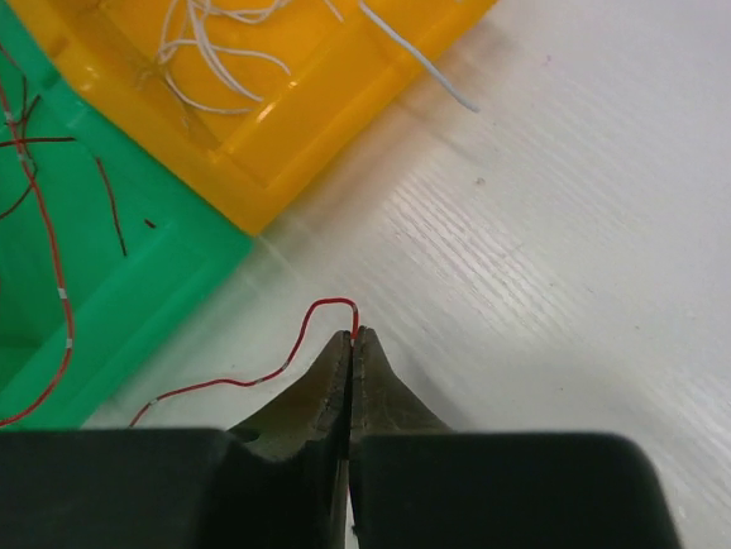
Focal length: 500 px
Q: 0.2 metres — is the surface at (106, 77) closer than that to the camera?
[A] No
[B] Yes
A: B
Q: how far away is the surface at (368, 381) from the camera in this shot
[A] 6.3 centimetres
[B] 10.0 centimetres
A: B
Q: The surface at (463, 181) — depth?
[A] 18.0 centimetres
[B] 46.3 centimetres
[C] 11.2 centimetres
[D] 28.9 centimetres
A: A
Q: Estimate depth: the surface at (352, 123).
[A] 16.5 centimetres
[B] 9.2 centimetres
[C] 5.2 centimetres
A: A
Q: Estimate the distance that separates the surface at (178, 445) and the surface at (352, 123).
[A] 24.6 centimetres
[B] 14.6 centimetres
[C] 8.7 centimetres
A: B
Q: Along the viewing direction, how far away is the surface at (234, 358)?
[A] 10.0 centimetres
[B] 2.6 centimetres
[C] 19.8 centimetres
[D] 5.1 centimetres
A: C
